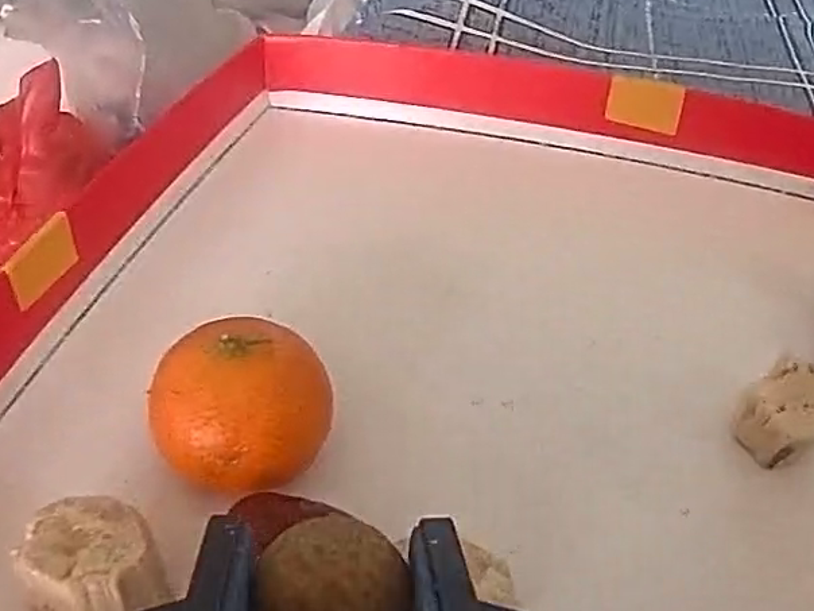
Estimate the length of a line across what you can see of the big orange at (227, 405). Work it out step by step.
Real span ≈ 3.4 cm
Edges: (147, 405), (333, 405)
Span in the image = 333 - 147 = 186 px
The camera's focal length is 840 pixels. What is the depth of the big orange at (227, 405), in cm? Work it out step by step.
Distance from the camera = focal length * real span / span in the image = 840 * 3.4 / 186 = 15.4 cm
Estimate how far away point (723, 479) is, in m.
0.16
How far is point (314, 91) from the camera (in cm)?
28.1
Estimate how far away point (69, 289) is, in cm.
19.9
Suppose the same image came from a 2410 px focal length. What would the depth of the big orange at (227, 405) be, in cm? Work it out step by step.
Distance from the camera = focal length * real span / span in the image = 2410 * 3.4 / 186 = 44.1 cm
